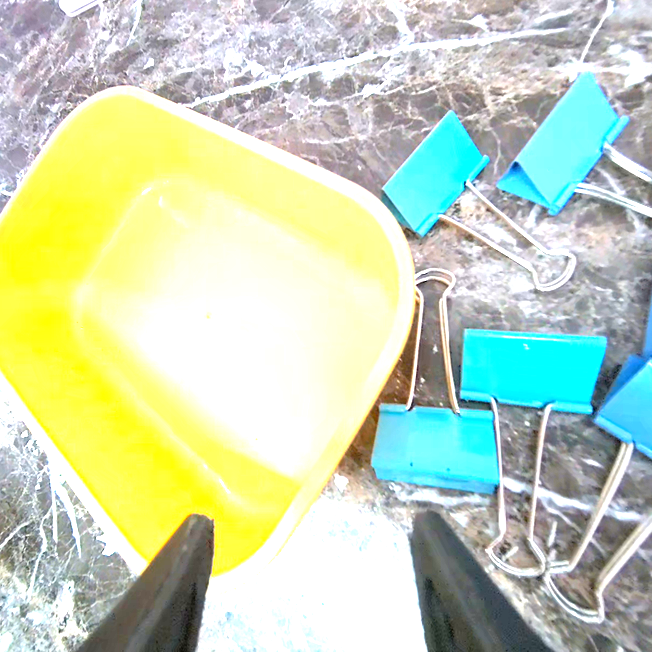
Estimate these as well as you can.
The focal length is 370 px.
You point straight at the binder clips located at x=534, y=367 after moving 3.8 inches right and 0.2 inches up.
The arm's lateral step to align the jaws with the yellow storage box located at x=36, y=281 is 7.1 inches left.
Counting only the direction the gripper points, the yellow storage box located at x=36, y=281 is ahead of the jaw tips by 6.5 inches.
